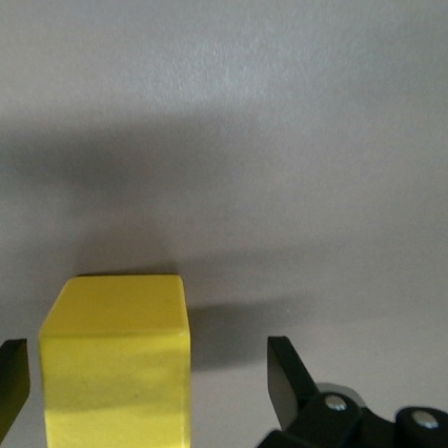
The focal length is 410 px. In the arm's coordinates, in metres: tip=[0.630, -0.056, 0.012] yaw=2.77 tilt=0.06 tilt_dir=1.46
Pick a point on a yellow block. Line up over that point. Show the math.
Yellow block: at (115, 345)
Where the gripper would land: (148, 345)
Gap right in the image ≈ -0.009 m
Gap up in the image ≈ 0.017 m
Image right, in the arm's axes = (cos(yaw), sin(yaw)) = (cos(2.77), sin(2.77)) = (-0.932, 0.363)
Image up, in the arm's axes = (-sin(yaw), cos(yaw)) = (-0.363, -0.932)
Move = gap right × image right + gap up × image up = -0.009 × (-0.932, 0.363) + 0.017 × (-0.363, -0.932) = (0.002, -0.019) m
Goal = tip + move = (0.630, -0.056) + (0.002, -0.019) = (0.632, -0.075) m
Length of the move = √(0.002² + (-0.019)²) = 0.019 m
Already lined up (within 0.02 m)? 0.019 < 0.02, so yes
